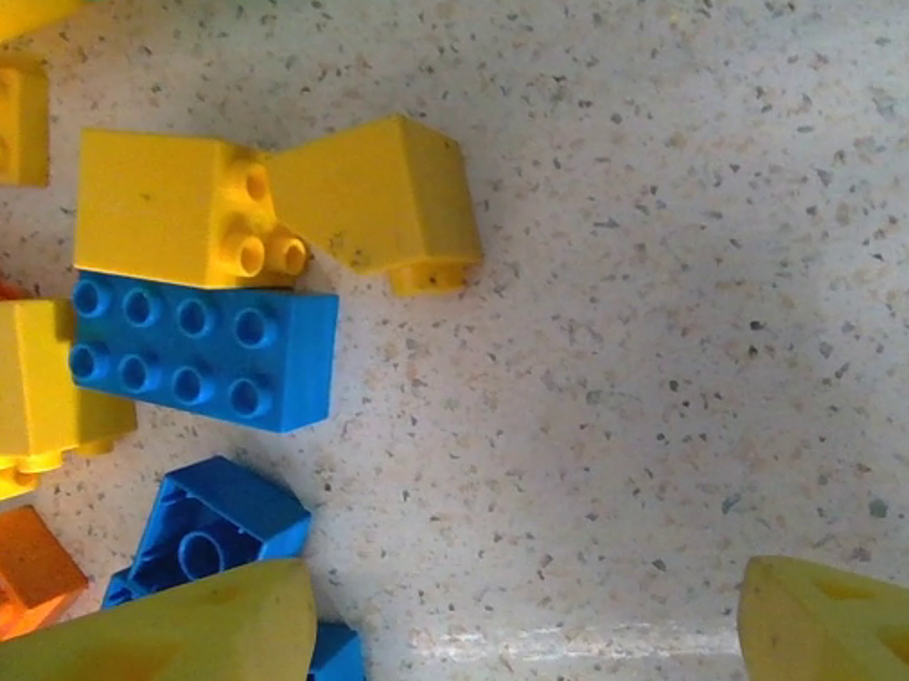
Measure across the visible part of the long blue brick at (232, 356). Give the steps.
Real size ≈ 6.3 cm
Endpoints: (74, 342), (332, 365)
Size in pixels = √((332 − 74)² + (365 − 342)²) = 259 px
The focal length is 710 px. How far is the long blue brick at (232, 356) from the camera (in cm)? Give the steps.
Distance from the camera = focal length × real size ÷ size in pixels = 710 × 6.3 ÷ 259 = 17.3 cm
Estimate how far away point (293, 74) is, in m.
0.175
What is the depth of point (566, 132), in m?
0.155
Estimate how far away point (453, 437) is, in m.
0.169
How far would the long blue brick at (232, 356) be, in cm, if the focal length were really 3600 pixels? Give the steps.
Distance from the camera = focal length × real size ÷ size in pixels = 3600 × 6.3 ÷ 259 = 87.6 cm
